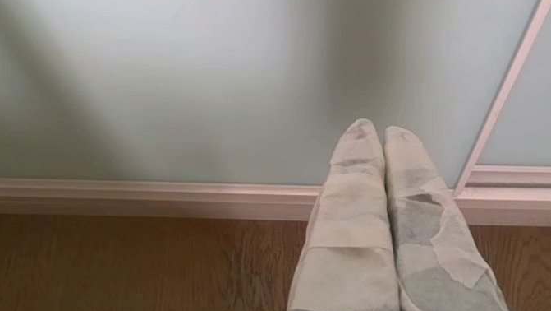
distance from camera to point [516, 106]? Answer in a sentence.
The camera is 57 cm from point [516, 106].
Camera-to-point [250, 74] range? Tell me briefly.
About 57 cm from the camera.
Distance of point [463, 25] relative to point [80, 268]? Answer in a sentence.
My estimate is 65 cm.
